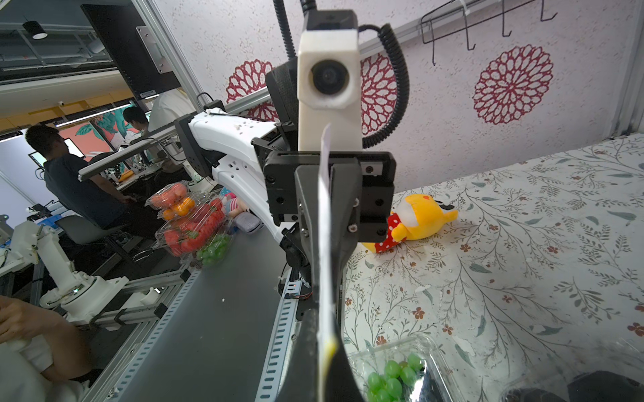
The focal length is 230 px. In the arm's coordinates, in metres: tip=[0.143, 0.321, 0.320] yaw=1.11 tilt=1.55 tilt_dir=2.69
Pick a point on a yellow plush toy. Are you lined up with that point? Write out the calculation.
Yellow plush toy: pixel (418, 216)
Spot straight below the gripper: below the image
Offset right in the image ≈ 0.135 m
Offset up in the image ≈ 0.328 m
Image right, in the arm's axes = (cos(yaw), sin(yaw)) = (cos(1.11), sin(1.11)) = (0.445, 0.896)
Image up, in the arm's axes = (-sin(yaw), cos(yaw)) = (-0.896, 0.445)
Move = offset right * image right + offset up * image up = 0.135 * (0.445, 0.896) + 0.328 * (-0.896, 0.445) = (-0.234, 0.267) m
Goal = tip + move = (0.143, 0.321) + (-0.234, 0.267) = (-0.091, 0.588) m
Length of the move = sqrt((-0.234)^2 + 0.267^2) = 0.355 m
Lined up (within 0.02 m)? 0.355 >= 0.02, so no
